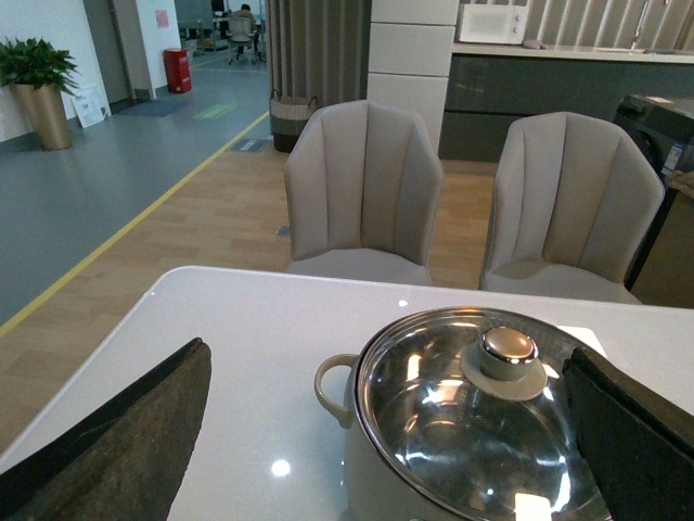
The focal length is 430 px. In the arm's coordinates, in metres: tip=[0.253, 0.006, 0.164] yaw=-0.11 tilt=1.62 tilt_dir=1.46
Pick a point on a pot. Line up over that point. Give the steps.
Pot: pixel (373, 478)
Going straight down, the gripper lands: below the image
Gap right in the image: about 0.021 m
Gap up in the image: about 0.146 m
Image right, in the arm's axes = (cos(yaw), sin(yaw)) = (cos(-0.11), sin(-0.11)) = (0.994, -0.110)
Image up, in the arm's axes = (-sin(yaw), cos(yaw)) = (0.110, 0.994)
Move = gap right * image right + gap up * image up = 0.021 * (0.994, -0.110) + 0.146 * (0.110, 0.994) = (0.037, 0.143) m
New position = tip + move = (0.253, 0.006) + (0.037, 0.143) = (0.290, 0.149) m
Distance to move = sqrt(0.037^2 + 0.143^2) = 0.148 m
Already lined up (within 0.02 m)? 0.148 >= 0.02, so no
